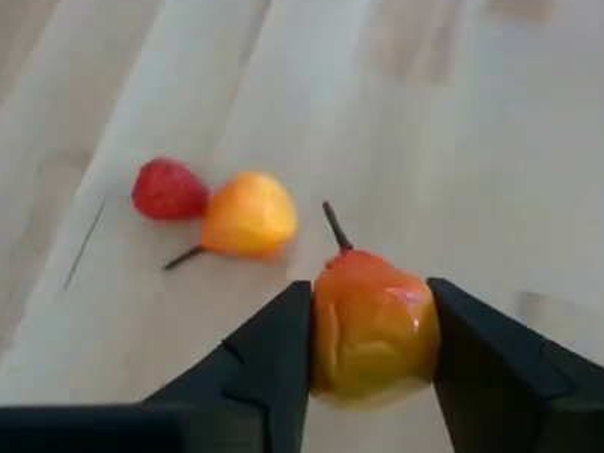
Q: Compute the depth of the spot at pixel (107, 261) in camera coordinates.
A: 18.8 centimetres
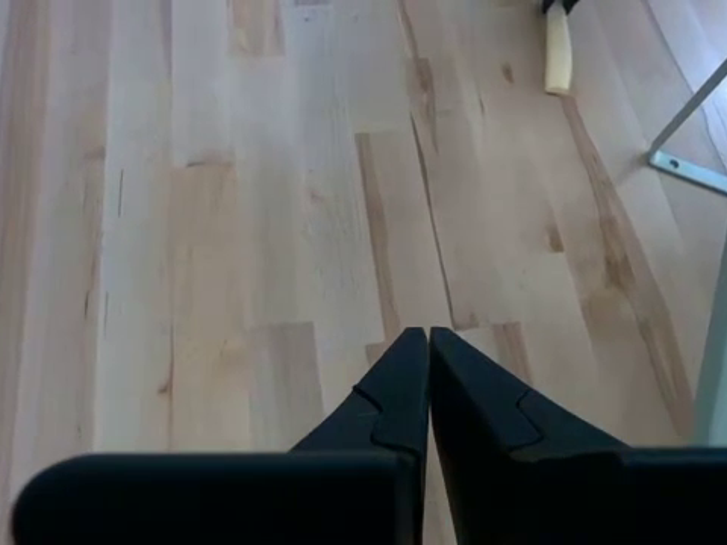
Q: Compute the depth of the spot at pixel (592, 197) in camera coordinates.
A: 34.6 centimetres
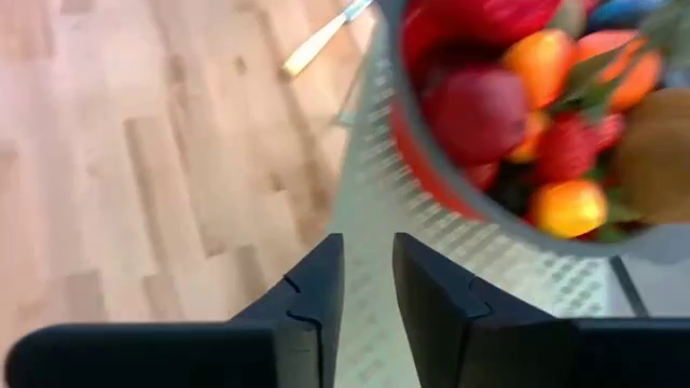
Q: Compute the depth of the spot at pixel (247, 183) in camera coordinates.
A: 35.6 centimetres
